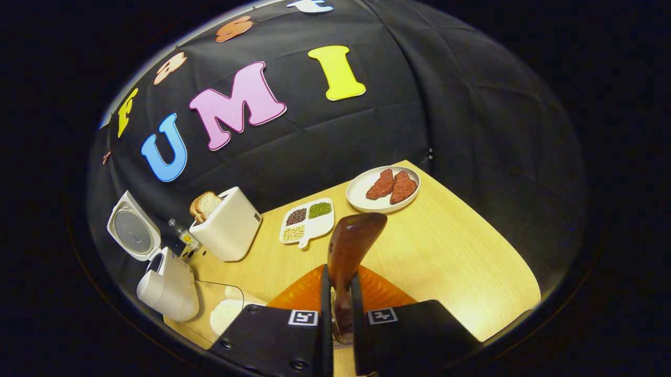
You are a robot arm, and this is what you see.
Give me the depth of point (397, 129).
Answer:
Point (397, 129) sits 637 millimeters from the camera.
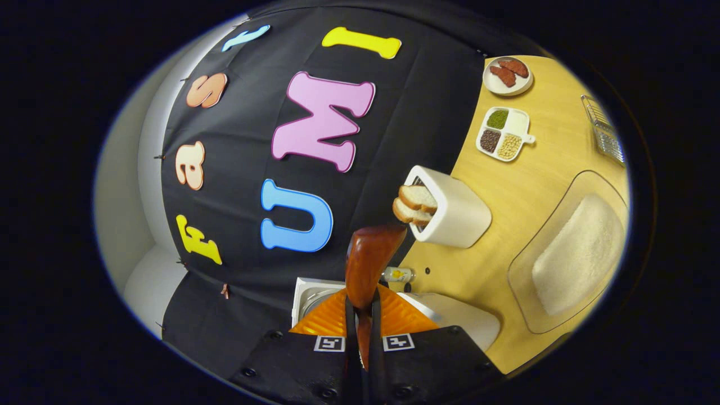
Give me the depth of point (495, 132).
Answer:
Point (495, 132) sits 332 millimeters from the camera.
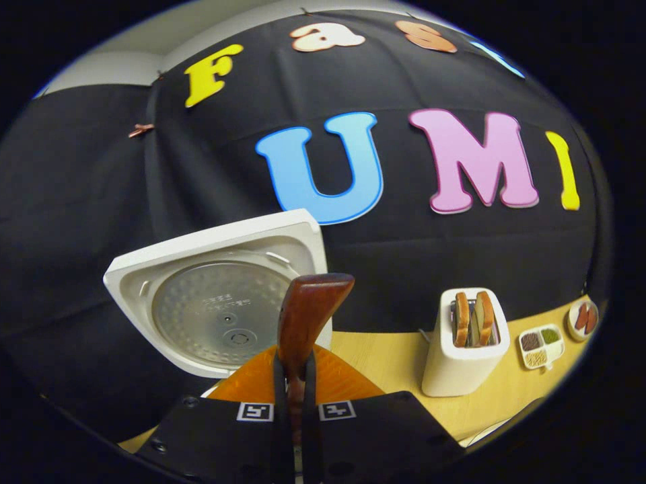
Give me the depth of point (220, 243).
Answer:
Point (220, 243) sits 161 millimeters from the camera.
